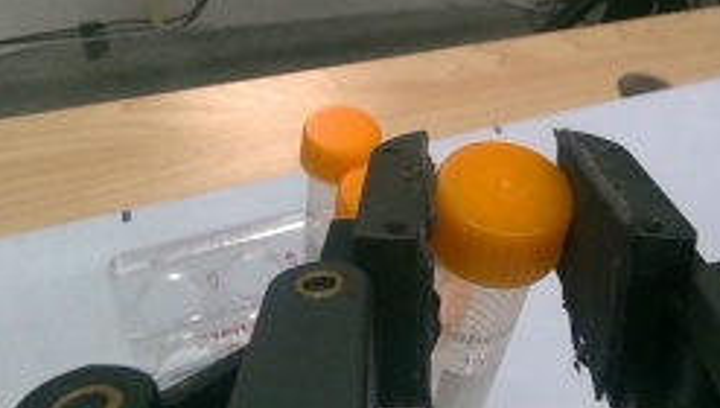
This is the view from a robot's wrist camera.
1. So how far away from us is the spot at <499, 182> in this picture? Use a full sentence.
The distance between the lens and the spot at <499, 182> is 97 millimeters.
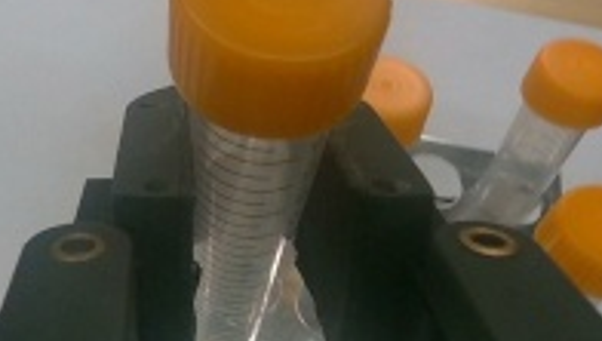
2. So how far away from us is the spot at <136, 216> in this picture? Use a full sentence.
The distance between the lens and the spot at <136, 216> is 76 millimeters.
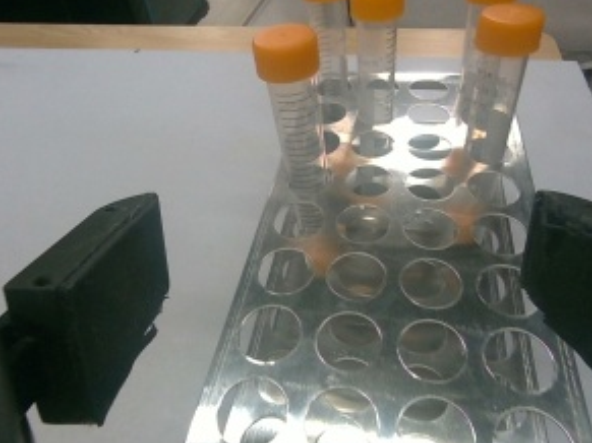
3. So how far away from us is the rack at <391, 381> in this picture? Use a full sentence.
The distance between the lens and the rack at <391, 381> is 120 millimeters.
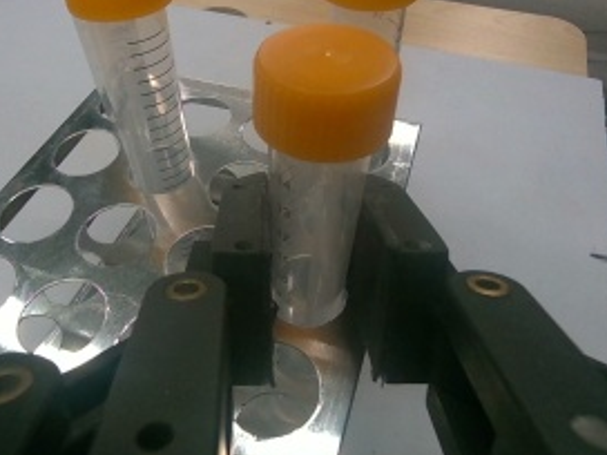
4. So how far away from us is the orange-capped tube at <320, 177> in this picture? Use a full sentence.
The distance between the lens and the orange-capped tube at <320, 177> is 69 millimeters.
